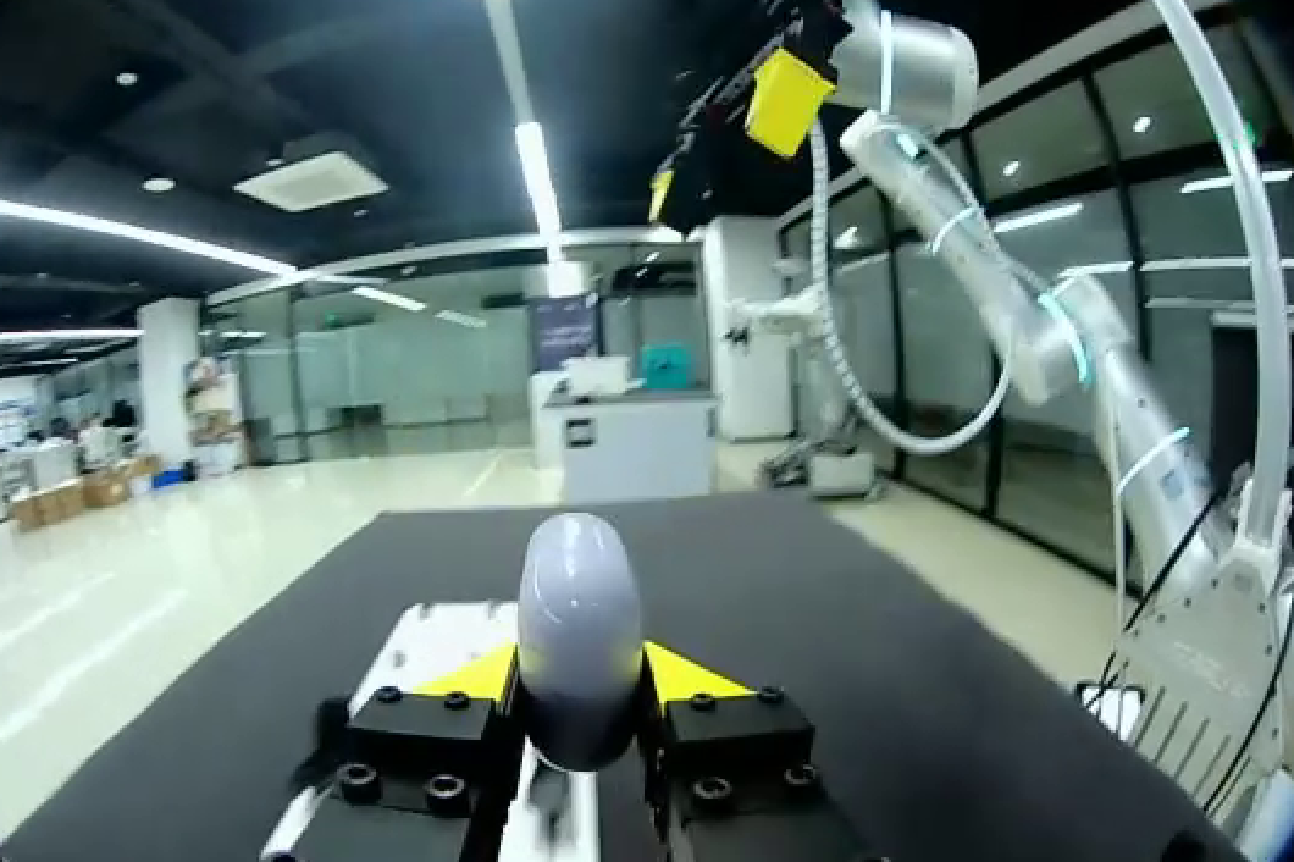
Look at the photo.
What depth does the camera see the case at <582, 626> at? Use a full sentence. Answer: The z-distance from the camera to the case at <582, 626> is 9.9 centimeters.
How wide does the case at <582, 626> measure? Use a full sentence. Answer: The estimated width of the case at <582, 626> is 2.6 centimeters.
